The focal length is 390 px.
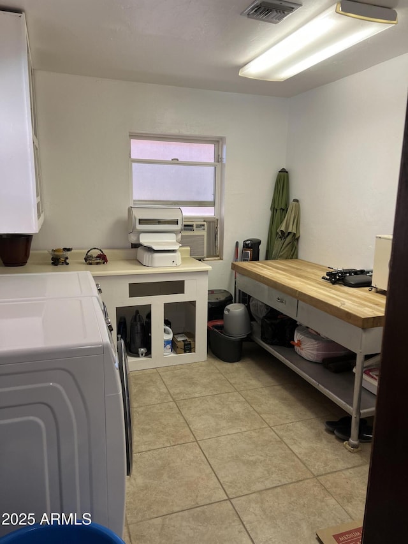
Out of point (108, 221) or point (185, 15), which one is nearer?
point (185, 15)

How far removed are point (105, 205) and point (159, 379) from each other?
1.66 metres

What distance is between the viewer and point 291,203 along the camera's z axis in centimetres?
398

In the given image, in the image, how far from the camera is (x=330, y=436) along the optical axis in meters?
2.42

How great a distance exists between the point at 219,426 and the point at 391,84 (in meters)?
2.67

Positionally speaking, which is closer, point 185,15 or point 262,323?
point 185,15

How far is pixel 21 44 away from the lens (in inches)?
83.6

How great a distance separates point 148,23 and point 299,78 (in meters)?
1.55

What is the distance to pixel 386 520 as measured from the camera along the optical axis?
2.19 feet

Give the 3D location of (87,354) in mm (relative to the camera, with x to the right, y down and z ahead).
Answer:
(-376, 267, 1259)

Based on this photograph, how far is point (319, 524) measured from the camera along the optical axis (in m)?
1.76

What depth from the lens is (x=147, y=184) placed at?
12.6 feet

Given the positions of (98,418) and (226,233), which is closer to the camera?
(98,418)

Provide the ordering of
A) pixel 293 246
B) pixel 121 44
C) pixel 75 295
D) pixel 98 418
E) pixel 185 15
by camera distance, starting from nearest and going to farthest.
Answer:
pixel 98 418 < pixel 75 295 < pixel 185 15 < pixel 121 44 < pixel 293 246

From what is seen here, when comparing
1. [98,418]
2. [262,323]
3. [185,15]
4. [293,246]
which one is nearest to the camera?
[98,418]

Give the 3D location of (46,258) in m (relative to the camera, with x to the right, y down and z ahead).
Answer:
(-1.39, -0.12, 3.46)

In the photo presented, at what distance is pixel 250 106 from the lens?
12.9ft

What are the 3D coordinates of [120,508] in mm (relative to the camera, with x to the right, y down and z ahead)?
(-297, 837, 1385)

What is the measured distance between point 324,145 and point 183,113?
4.42 ft

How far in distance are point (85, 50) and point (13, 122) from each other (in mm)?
946

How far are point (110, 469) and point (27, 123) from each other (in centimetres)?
188

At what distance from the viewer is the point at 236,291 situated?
3895 millimetres

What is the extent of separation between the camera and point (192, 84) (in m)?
3.57
